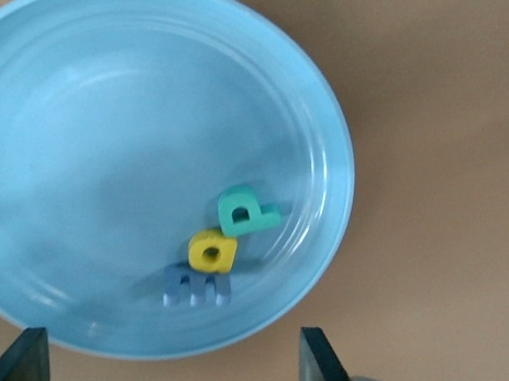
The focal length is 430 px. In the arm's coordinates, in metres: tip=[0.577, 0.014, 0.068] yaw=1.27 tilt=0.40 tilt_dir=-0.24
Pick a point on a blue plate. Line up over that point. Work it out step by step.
Blue plate: at (68, 127)
Going straight down, the gripper lands at: (178, 235)
Error right in the image ≈ -0.047 m
Error up in the image ≈ 0.061 m
Image right, in the arm's axes = (cos(yaw), sin(yaw)) = (cos(1.27), sin(1.27)) = (0.296, 0.955)
Image up, in the arm's axes = (-sin(yaw), cos(yaw)) = (-0.955, 0.296)
Move = error right · image right + error up · image up = -0.047 · (0.296, 0.955) + 0.061 · (-0.955, 0.296) = (-0.072, -0.027) m
Target = tip + move = (0.577, 0.014) + (-0.072, -0.027) = (0.505, -0.013) m
Length of the move = √((-0.072)² + (-0.027)²) = 0.077 m
Already lined up (within 0.02 m)? 0.077 ≥ 0.02, so no
